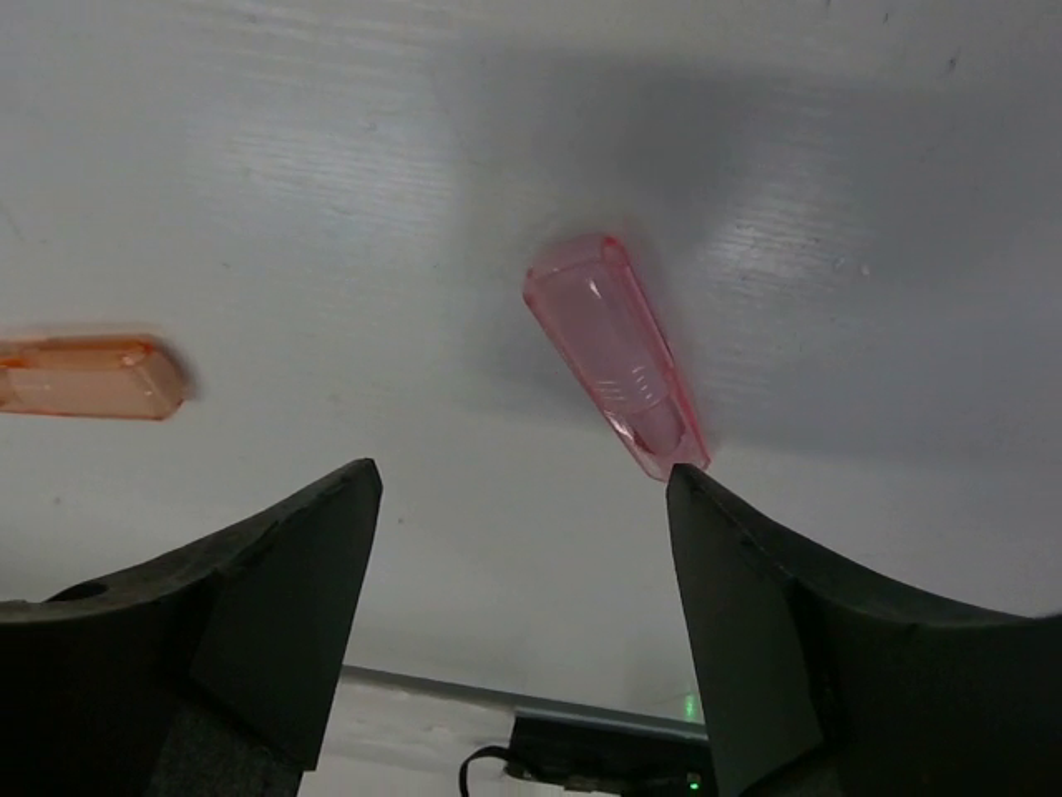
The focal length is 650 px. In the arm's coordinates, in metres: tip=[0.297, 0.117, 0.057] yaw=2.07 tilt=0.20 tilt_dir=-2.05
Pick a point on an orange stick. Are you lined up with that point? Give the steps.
Orange stick: pixel (93, 379)
Where the gripper would land: (543, 356)
Error right in the picture ~ -0.134 m
Error up in the picture ~ -0.010 m
Picture right, in the arm's axes = (cos(yaw), sin(yaw)) = (cos(2.07), sin(2.07)) = (-0.479, 0.878)
Picture up, in the arm's axes = (-sin(yaw), cos(yaw)) = (-0.878, -0.479)
Move = error right * picture right + error up * picture up = -0.134 * (-0.479, 0.878) + (-0.010) * (-0.878, -0.479) = (0.073, -0.113) m
Goal = tip + move = (0.297, 0.117) + (0.073, -0.113) = (0.370, 0.004) m
Length of the move = sqrt(0.073**2 + (-0.113)**2) = 0.135 m
Lined up (within 0.02 m)? 0.135 >= 0.02, so no
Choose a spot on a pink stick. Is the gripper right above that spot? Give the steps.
Pink stick: pixel (619, 354)
Where the gripper would land: (543, 356)
Error right in the picture ~ 0.021 m
Error up in the picture ~ 0.009 m
Picture right, in the arm's axes = (cos(yaw), sin(yaw)) = (cos(2.07), sin(2.07)) = (-0.479, 0.878)
Picture up, in the arm's axes = (-sin(yaw), cos(yaw)) = (-0.878, -0.479)
Move = error right * picture right + error up * picture up = 0.021 * (-0.479, 0.878) + 0.009 * (-0.878, -0.479) = (-0.018, 0.014) m
Goal = tip + move = (0.297, 0.117) + (-0.018, 0.014) = (0.279, 0.131) m
Length of the move = sqrt((-0.018)**2 + 0.014**2) = 0.023 m
Lined up (within 0.02 m)? 0.023 >= 0.02, so no
